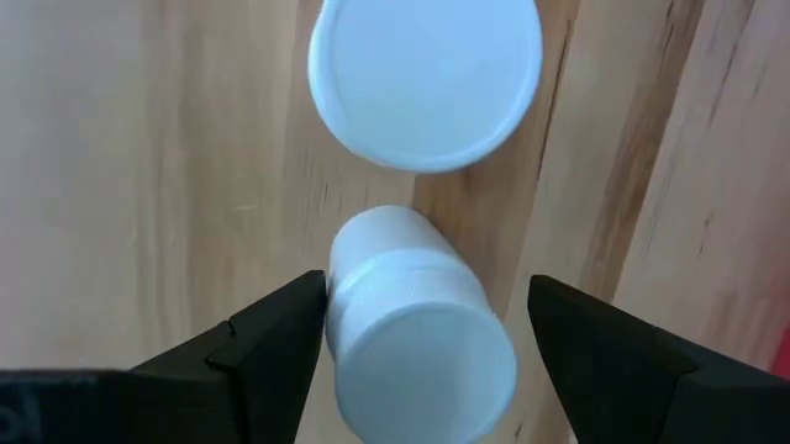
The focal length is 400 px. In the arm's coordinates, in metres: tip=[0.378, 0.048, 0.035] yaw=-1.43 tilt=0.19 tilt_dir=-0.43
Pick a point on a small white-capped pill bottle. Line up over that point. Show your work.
Small white-capped pill bottle: at (420, 333)
Where the gripper would land: (434, 295)
Gap right in the picture ≈ -0.010 m
Gap up in the picture ≈ 0.006 m, ignoring height (the point only appears below the landing spot because of the viewpoint)
Picture right, in the arm's axes = (cos(yaw), sin(yaw)) = (cos(-1.43), sin(-1.43)) = (0.140, -0.990)
Picture up, in the arm's axes = (-sin(yaw), cos(yaw)) = (0.990, 0.140)
Move = gap right * picture right + gap up * picture up = -0.010 * (0.140, -0.990) + 0.006 * (0.990, 0.140) = (0.005, 0.011) m
Target = tip + move = (0.378, 0.048) + (0.005, 0.011) = (0.383, 0.059) m
Length of the move = sqrt(0.005^2 + 0.011^2) = 0.012 m
Lined up already (within 0.02 m)? 0.012 < 0.02, so yes
